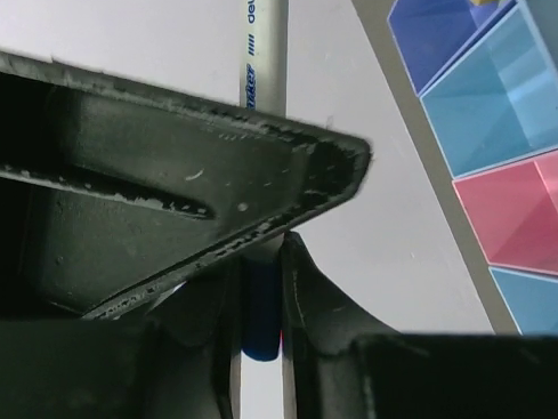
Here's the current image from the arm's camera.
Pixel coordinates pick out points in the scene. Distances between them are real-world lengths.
How far apart, point to point, are point (x=509, y=204) and point (x=301, y=328)?
~34.8cm
Point (x=30, y=47) closer than point (x=555, y=10)?
No
need distance point (x=555, y=10) to point (x=162, y=56)
~56.1cm
Tell me the distance from the camera to point (x=509, y=204).
~36.9cm
Estimate the distance between the camera and point (x=162, y=56).
~65.5cm
Find the real distance, not the image one, between point (x=352, y=143) and point (x=244, y=83).
~4.0cm
Give me the depth of point (x=244, y=83).
~11.4cm
depth of point (x=301, y=328)
~7.4cm
